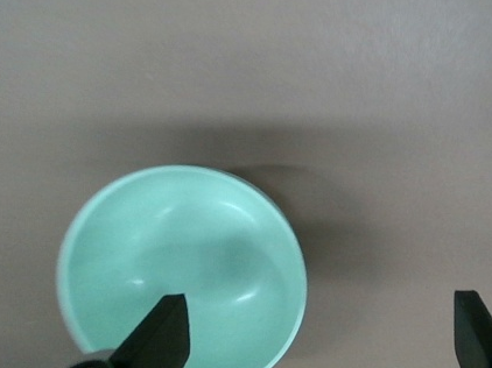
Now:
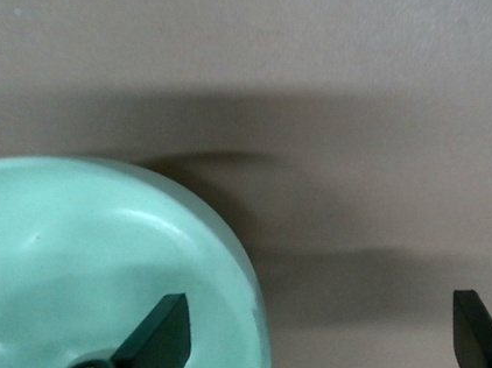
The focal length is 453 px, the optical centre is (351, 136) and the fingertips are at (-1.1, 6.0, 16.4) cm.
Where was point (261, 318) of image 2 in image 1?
[302, 277]
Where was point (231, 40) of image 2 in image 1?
[280, 94]
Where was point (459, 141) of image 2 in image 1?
[427, 159]
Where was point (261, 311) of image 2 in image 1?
[302, 273]
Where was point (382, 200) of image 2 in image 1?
[377, 198]
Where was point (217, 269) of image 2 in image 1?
[271, 244]
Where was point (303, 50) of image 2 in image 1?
[326, 100]
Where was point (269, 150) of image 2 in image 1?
[304, 164]
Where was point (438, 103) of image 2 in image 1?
[412, 134]
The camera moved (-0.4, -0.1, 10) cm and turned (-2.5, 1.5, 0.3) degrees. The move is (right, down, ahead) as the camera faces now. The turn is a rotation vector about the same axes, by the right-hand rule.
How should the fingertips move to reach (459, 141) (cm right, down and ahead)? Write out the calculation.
In image 1: (427, 159)
Lens distortion: small
Corrected for the turn = (427, 159) rotated by (2.5, -1.5, -0.3) degrees = (415, 139)
Shift in x = 415 - 459 = -44 px
Pixels from centre = 415 - 351 = 64 px
Depth = (focal length * move right - pixels from centre * move ahead) / shift = (453 * (-0.4) - 64 * 10) / (-44) = (-181.2 - 640) / (-44) = -821.2 / (-44) = 18.7 cm
Right of the camera = (x - centre x) * depth / focal length = (459 - 351) * 18.7 / 453 = 4.5 cm
Down from the camera = (y - centre y) * depth / focal length = (141 - 136) * 18.7 / 453 = 0.2 cm
Offset = (right, down, depth) - fingertips = (4.5, 0.2, 18.7) - (-1.1, 6.0, 16.4) = (5.6, -5.8, 2.3) cm
Between the fingers? no
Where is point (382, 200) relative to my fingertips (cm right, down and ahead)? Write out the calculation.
In image 1: (377, 198)
Lens distortion: small, but the parallax is too slight for a reliable depth
Depth ≈ 18.3 cm
Right of the camera = (x - centre x) * depth / focal length = (382 - 351) * 18.3 / 453 = 1.3 cm
Down from the camera = (y - centre y) * depth / focal length = (200 - 136) * 18.3 / 453 = 2.6 cm
Offset = (right, down, depth) - fingertips = (1.3, 2.6, 18.3) - (-1.1, 6.0, 16.4) = (2.4, -3.4, 1.9) cm
Between the fingers? no
